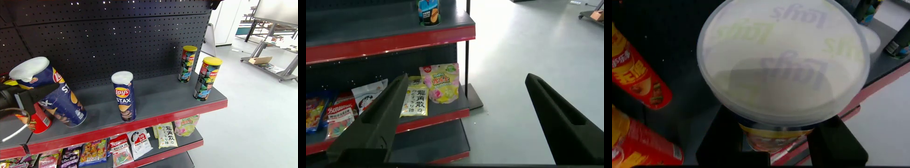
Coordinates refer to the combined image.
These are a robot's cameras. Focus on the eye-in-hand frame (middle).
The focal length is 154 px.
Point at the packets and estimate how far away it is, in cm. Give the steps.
Position in the image: (439, 84)
Edge pixels: (426, 85), (458, 82)
Size in pixels = √((458 − 426)² + (85 − 82)²) = 32 px
Real size ≈ 14.9 cm
Distance = focal length × real size / size in pixels = 154 × 14.9 / 32 = 71.7 cm
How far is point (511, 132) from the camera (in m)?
1.271
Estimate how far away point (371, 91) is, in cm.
75.9
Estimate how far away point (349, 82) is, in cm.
82.3
